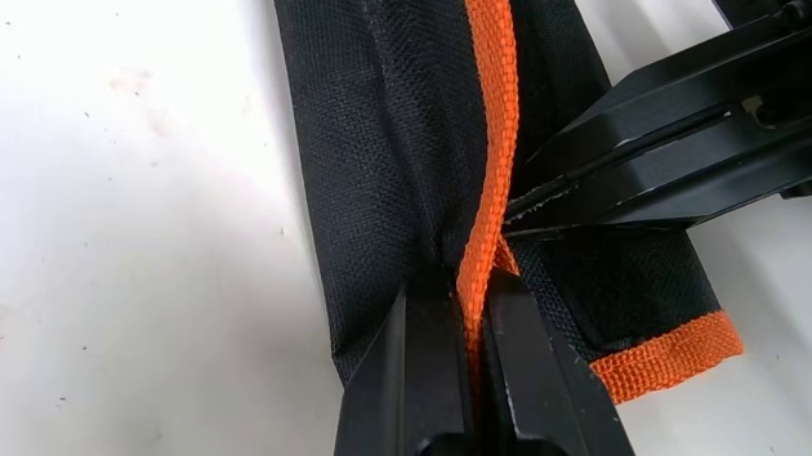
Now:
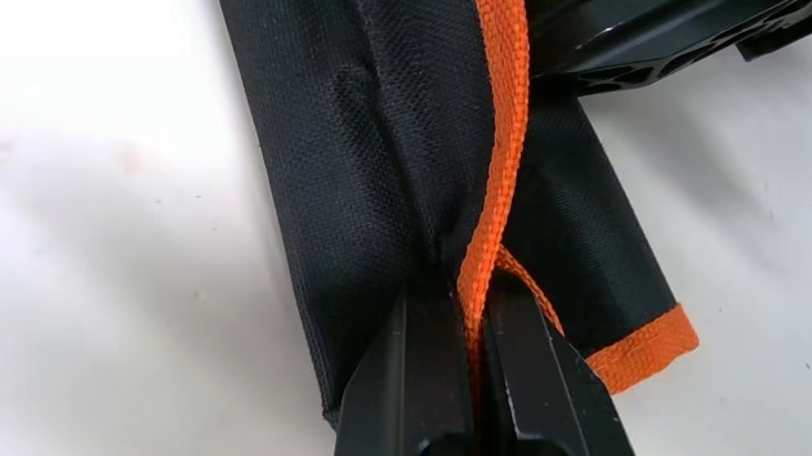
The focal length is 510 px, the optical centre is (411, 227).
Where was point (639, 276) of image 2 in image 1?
[687, 273]
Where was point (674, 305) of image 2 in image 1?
[718, 308]
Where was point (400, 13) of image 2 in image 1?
moved
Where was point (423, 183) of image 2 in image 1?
moved
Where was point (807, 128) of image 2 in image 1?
out of view
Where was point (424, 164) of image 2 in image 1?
moved
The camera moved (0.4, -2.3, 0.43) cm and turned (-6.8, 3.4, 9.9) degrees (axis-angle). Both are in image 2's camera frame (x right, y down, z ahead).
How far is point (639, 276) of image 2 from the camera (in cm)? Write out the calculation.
In image 1: (687, 273)
Lens distortion: small
With the camera's turn undone = (687, 273) rotated by (6.8, -3.4, -9.9) degrees = (648, 168)
Disparity in y = 168 − 276 = -108 px
Pixels from centre = 168 − 227 = -59 px
Depth = (focal length × move down − pixels from centre × move ahead) ÷ disparity = (510 × (-2.3) − (-59) × 0.43) ÷ (-108) = (-1173 − (-25.37)) ÷ (-108) = -1147.63 ÷ (-108) = 10.6 cm
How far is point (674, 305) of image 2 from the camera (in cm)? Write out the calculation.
In image 1: (718, 308)
Lens distortion: small
With the camera's turn undone = (718, 308) rotated by (6.8, -3.4, -9.9) degrees = (680, 196)
Disparity in y = 196 − 305 = -109 px
Pixels from centre = 196 − 227 = -31 px
Depth = (focal length × move down − pixels from centre × move ahead) ÷ disparity = (510 × (-2.3) − (-31) × 0.43) ÷ (-109) = (-1173 − (-13.33)) ÷ (-109) = -1159.67 ÷ (-109) = 10.6 cm
